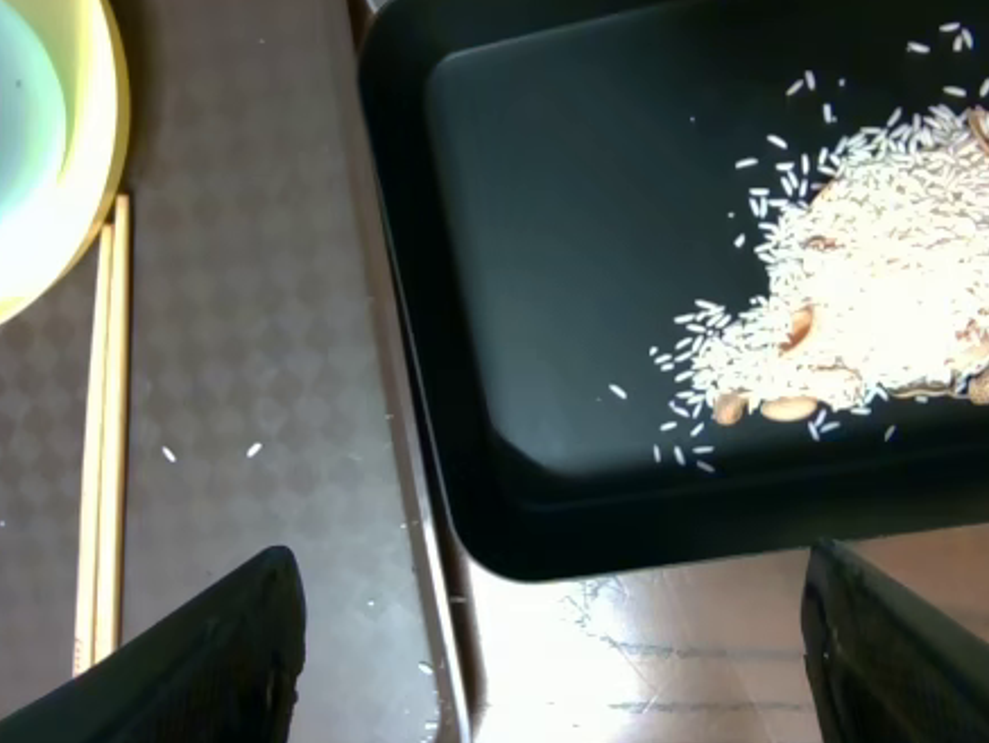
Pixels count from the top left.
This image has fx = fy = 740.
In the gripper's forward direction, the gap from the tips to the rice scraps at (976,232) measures 6.4 in.
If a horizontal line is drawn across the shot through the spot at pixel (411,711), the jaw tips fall above it.
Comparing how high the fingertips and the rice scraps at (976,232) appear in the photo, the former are lower.
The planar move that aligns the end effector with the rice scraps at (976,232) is 5.6 in right and 0.1 in up.
